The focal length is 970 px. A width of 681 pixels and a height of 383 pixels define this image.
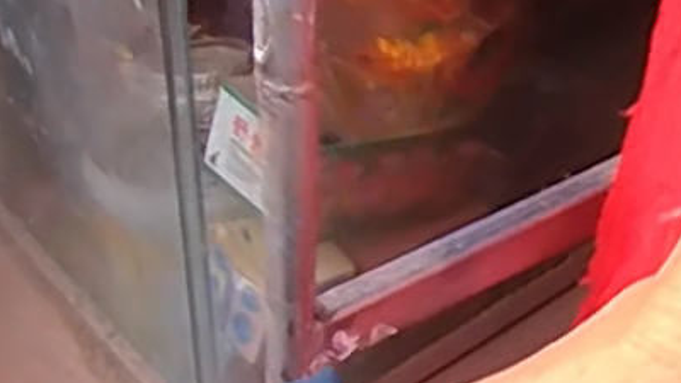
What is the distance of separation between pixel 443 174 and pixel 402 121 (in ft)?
0.289

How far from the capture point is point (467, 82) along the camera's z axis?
3.968 ft

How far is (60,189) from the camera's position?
156.6 centimetres

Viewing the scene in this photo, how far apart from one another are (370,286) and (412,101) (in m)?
0.653

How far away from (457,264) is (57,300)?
1.126 meters

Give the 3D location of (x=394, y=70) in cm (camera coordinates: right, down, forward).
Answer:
(5.8, -13.9, 115.3)

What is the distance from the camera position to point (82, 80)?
1.511 metres

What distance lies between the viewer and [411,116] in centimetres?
118.2

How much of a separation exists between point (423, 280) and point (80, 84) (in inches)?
42.97

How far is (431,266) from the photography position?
55.5cm

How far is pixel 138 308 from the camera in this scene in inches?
57.22

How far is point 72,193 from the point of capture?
1.542 meters

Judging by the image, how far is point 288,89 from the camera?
415mm

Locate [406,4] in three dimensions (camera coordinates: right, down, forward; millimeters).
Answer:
(69, -209, 1119)

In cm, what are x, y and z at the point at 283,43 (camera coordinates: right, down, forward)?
(-2.4, -6.1, 39.9)

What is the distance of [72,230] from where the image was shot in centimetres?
157.8
